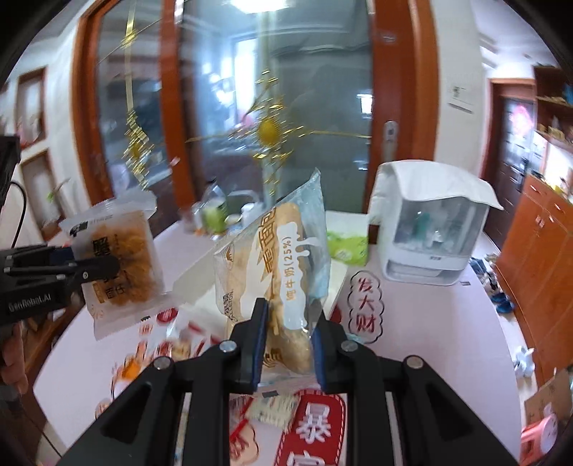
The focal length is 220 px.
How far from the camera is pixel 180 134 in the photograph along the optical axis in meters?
0.604

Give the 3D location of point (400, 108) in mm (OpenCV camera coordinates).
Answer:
(298, -364, 436)

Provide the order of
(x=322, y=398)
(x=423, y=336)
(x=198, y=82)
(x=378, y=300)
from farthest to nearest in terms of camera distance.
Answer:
(x=198, y=82)
(x=378, y=300)
(x=423, y=336)
(x=322, y=398)

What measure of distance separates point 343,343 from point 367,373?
19 millimetres

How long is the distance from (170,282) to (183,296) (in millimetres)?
131

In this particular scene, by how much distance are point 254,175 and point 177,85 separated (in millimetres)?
427

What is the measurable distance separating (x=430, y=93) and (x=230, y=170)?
0.650 metres

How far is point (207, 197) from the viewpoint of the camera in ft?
2.127

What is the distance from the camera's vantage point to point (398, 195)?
16.36 inches

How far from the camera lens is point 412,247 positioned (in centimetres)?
44.5

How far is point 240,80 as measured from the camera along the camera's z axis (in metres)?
0.497

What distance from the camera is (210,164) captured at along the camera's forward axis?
2.211ft

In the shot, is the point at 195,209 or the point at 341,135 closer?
the point at 341,135

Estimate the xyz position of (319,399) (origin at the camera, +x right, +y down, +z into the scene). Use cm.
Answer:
(5.2, 25.2, 29.4)

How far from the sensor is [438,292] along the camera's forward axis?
0.467m

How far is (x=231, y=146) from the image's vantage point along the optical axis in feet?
2.046

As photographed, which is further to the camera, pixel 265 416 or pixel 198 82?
pixel 198 82

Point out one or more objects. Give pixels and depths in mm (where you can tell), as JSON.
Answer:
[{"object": "glossy bread packet", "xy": [283, 280]}, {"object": "white appliance", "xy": [430, 237], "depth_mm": 431}, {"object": "green tissue pack", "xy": [347, 247], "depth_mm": 556}]
